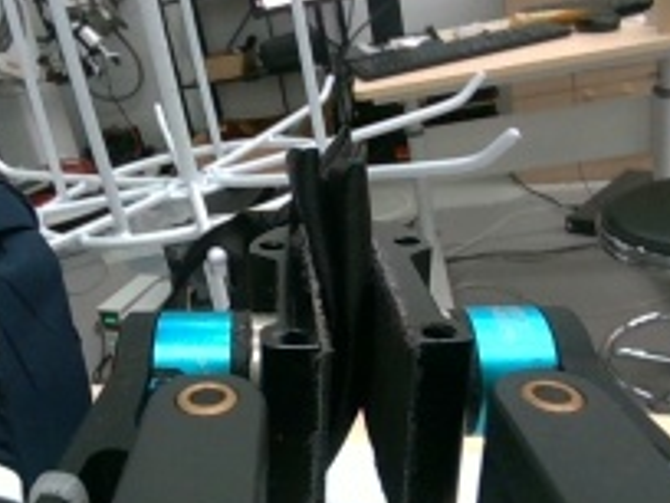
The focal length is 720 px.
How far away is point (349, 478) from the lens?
389mm

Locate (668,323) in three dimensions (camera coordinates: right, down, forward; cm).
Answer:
(68.4, 15.0, 155.3)

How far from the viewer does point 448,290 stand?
182.1 centimetres

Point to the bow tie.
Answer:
(14, 336)

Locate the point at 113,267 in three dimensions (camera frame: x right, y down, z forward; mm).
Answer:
(-821, 61, 2566)

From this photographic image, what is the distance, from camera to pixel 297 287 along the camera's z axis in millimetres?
98

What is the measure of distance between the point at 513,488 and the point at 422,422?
1.7 cm

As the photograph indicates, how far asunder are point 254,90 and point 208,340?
3.211m

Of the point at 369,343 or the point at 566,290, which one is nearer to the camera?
the point at 369,343

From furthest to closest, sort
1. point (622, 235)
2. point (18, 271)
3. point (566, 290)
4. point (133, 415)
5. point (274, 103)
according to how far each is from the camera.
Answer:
point (274, 103), point (566, 290), point (622, 235), point (18, 271), point (133, 415)

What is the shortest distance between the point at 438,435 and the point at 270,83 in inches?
125.51

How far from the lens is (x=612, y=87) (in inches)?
86.39

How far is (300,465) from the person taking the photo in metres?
0.085

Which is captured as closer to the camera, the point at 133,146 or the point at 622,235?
the point at 622,235

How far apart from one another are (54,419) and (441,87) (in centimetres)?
128.3

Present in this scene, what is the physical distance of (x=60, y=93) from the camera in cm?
309.1

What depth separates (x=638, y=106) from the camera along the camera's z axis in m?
1.801

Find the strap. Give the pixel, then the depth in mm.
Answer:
[326,202], 100 mm

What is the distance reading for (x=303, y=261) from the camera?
10.2cm
